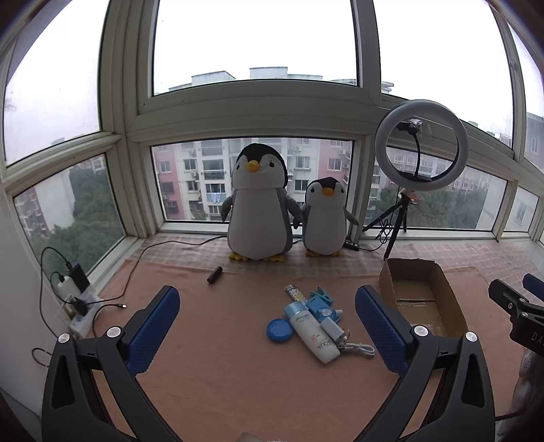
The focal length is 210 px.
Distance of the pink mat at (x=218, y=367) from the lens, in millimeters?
~282 mm
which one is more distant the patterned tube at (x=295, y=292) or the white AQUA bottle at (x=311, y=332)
the patterned tube
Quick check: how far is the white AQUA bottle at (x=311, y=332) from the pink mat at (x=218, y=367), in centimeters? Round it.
~17 cm
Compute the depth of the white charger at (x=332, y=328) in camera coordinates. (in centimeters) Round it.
~30 cm
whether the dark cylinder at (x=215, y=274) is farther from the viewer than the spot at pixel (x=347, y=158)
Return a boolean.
false
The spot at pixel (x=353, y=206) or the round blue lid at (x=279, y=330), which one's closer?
the round blue lid at (x=279, y=330)
